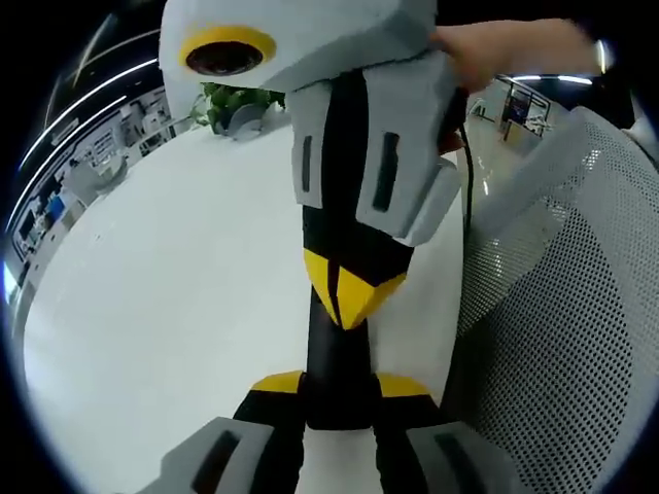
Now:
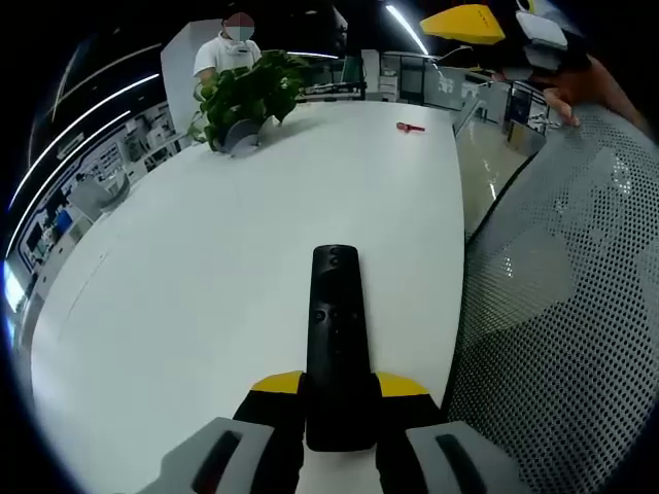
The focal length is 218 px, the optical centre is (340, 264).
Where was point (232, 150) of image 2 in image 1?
[234, 134]
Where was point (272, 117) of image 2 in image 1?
[275, 103]
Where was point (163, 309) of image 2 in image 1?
[170, 285]
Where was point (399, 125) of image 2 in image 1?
hidden
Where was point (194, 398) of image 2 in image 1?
[207, 374]
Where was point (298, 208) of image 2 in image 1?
hidden
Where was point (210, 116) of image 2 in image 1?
[214, 100]
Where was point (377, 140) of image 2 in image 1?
hidden
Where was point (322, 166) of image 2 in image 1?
hidden
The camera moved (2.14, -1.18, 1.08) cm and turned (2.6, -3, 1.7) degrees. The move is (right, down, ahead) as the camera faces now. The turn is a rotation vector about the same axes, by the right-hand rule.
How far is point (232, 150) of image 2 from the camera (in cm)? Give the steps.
Match in image 1: (234, 134)
Lens distortion: too large to triangulate
Depth ≈ 42.5 cm
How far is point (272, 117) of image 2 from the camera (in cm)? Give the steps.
Match in image 1: (275, 103)
Lens distortion: too large to triangulate
Depth ≈ 51.2 cm
